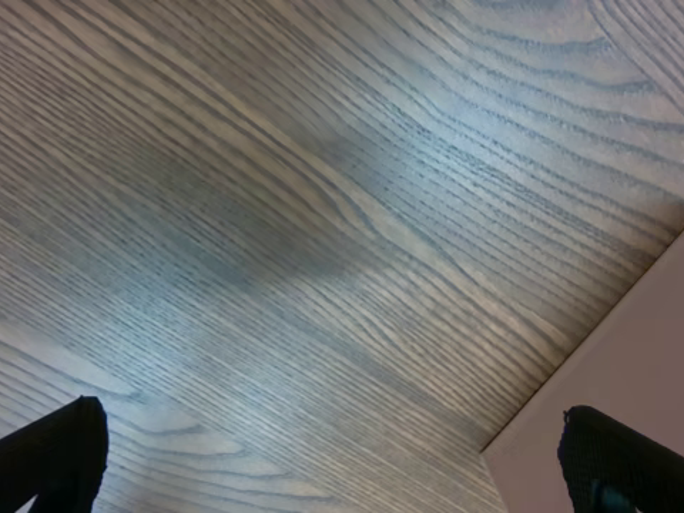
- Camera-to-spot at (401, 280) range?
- I'd say 9.5 in.
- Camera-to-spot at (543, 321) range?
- I'd say 10.0 in.
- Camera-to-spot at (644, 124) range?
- I'd say 8.8 in.
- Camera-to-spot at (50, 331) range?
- I'd say 9.4 in.
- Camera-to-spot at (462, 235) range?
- I'd say 9.3 in.
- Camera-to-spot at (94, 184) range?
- I'd say 8.6 in.
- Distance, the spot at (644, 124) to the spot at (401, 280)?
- Just about 5.5 in.
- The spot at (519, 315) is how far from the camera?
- The depth is 10.0 in.
